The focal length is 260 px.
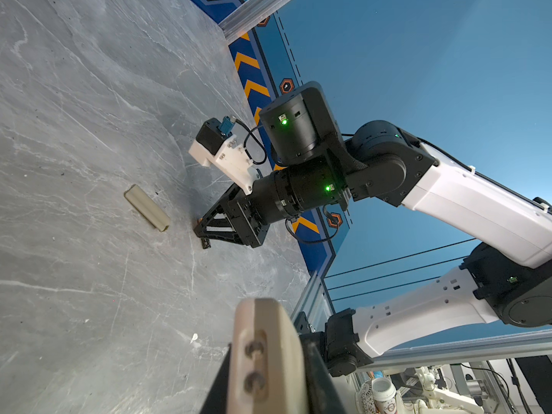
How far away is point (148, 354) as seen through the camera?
0.254m

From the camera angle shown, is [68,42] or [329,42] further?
[329,42]

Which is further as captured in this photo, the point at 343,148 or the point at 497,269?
the point at 497,269

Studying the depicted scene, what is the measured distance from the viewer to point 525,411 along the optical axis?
709 mm

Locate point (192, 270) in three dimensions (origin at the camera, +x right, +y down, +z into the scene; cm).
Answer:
(-11.2, 7.9, 34.2)

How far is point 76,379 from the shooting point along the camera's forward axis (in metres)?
0.197

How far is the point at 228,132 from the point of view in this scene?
1.016 feet

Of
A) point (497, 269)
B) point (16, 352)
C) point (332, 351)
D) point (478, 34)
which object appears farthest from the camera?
point (478, 34)

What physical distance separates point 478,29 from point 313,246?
2.067 feet

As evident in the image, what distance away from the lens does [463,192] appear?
27.2 centimetres

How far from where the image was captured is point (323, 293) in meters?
0.803

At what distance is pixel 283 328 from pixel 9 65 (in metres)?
0.314

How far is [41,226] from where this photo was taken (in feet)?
0.678

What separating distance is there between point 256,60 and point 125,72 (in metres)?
0.516

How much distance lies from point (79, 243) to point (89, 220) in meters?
0.023

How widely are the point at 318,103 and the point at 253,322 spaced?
0.222 m

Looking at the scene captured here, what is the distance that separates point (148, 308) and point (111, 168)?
0.481ft

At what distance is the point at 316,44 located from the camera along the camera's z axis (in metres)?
0.716

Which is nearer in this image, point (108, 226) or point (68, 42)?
point (108, 226)

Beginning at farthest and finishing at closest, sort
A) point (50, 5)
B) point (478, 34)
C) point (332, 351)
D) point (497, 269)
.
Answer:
point (478, 34), point (332, 351), point (497, 269), point (50, 5)

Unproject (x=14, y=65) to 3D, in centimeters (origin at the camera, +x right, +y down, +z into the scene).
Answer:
(-23.2, -11.7, 22.5)

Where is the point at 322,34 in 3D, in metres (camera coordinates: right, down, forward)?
(0.126, -0.437, 0.708)

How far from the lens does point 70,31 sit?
0.288 metres
